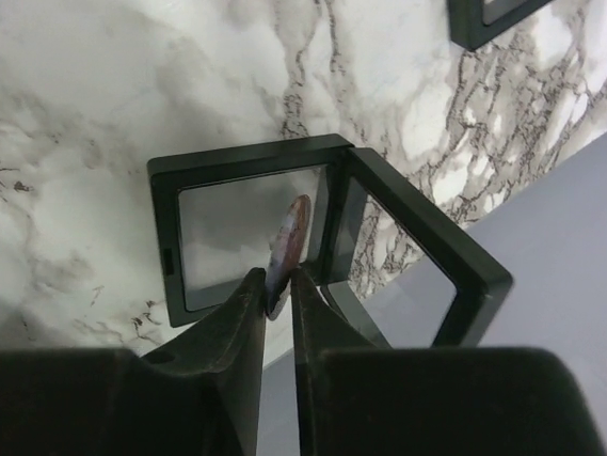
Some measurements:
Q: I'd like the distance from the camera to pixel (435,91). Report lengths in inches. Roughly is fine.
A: roughly 6 inches
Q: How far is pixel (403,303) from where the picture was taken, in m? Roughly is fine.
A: roughly 0.25 meters
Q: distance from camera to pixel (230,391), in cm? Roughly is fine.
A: roughly 7 centimeters
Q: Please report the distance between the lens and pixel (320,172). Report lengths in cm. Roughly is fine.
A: roughly 15 centimeters
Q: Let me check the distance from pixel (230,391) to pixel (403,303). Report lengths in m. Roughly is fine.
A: roughly 0.19 meters
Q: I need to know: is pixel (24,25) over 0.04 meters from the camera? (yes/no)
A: yes
